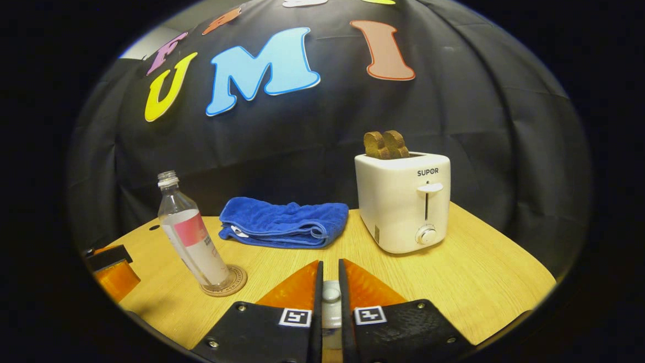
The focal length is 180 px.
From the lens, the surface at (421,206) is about 8.3 in away.
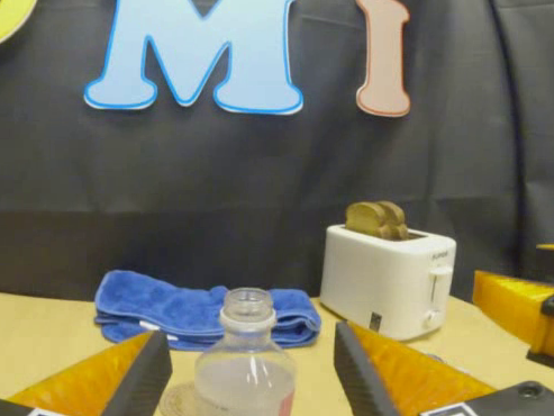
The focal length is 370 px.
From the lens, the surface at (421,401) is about 3.4 in away.
